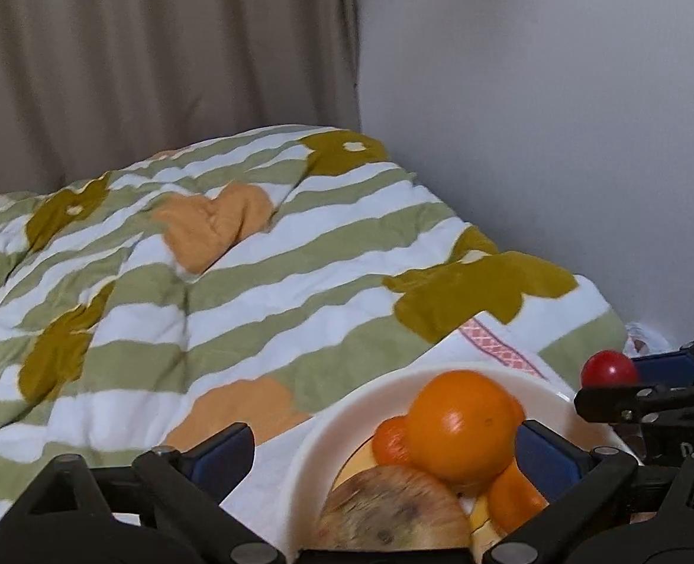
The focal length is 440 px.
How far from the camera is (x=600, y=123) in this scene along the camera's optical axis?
0.594 m

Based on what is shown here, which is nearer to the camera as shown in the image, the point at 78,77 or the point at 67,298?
the point at 67,298

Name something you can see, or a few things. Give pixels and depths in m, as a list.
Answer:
- bowl [313, 447]: 0.226 m

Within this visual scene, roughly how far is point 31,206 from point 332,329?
0.878 metres

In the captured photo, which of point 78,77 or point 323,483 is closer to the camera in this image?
point 323,483

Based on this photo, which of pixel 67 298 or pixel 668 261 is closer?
pixel 668 261

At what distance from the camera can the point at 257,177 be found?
853mm

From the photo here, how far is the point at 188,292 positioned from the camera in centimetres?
66.0

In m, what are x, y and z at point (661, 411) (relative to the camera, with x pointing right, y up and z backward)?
(0.118, -0.046, -0.131)

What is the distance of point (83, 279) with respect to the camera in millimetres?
663

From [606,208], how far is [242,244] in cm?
61.7

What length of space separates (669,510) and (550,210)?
0.793 metres

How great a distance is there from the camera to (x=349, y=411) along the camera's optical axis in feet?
0.801

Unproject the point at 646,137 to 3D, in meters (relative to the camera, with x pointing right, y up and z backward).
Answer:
(0.439, 0.232, -0.526)

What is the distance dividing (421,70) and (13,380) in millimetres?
997

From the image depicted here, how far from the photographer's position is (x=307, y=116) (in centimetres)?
133.1

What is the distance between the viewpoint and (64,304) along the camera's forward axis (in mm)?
627

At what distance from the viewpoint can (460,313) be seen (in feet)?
1.575
